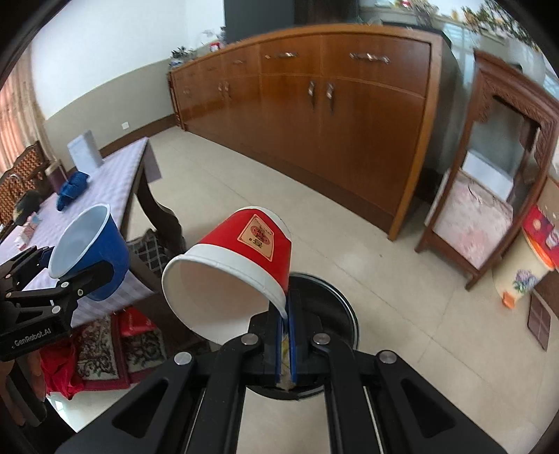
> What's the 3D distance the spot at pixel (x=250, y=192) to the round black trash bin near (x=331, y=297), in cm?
76.9 centimetres
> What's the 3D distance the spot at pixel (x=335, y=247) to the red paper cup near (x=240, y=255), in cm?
70.3 centimetres
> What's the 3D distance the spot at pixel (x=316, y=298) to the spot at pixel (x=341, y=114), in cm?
61.9 centimetres
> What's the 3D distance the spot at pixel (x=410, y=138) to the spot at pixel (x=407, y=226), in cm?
43.0 centimetres
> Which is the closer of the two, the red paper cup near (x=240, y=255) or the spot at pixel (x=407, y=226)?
the red paper cup near (x=240, y=255)
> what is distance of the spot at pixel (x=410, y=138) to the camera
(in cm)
50.6 centimetres
